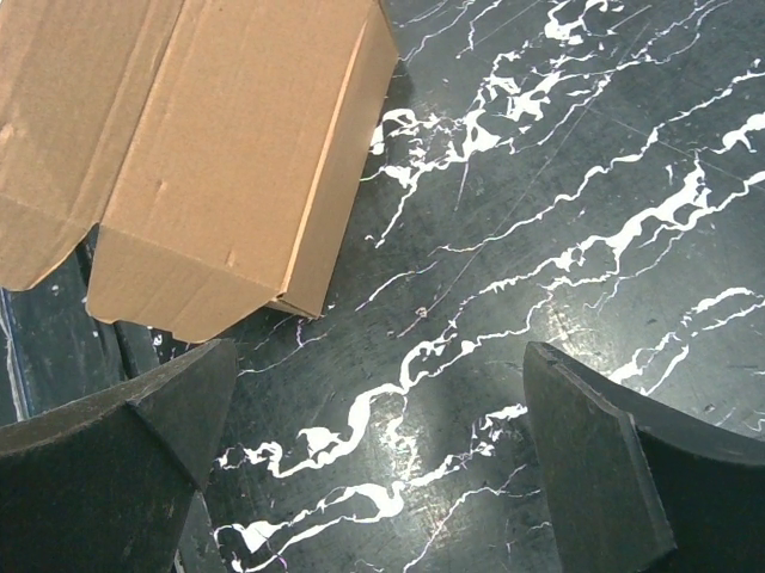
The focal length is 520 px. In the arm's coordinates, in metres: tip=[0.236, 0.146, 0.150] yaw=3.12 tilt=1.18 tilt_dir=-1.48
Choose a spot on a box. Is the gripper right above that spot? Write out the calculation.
Box: at (164, 119)
Where the gripper would land: (446, 395)
Gap right in the picture: about -0.091 m
Gap up in the picture: about 0.100 m
Picture right, in the arm's axes = (cos(yaw), sin(yaw)) = (cos(3.12), sin(3.12)) = (-1.000, 0.022)
Picture up, in the arm's axes = (-sin(yaw), cos(yaw)) = (-0.022, -1.000)
Move = gap right * picture right + gap up * picture up = -0.091 * (-1.000, 0.022) + 0.100 * (-0.022, -1.000) = (0.089, -0.102) m
Target = tip + move = (0.236, 0.146) + (0.089, -0.102) = (0.325, 0.044) m
Length of the move = sqrt(0.089^2 + (-0.102)^2) = 0.135 m
Lined up (within 0.02 m)? 0.135 >= 0.02, so no
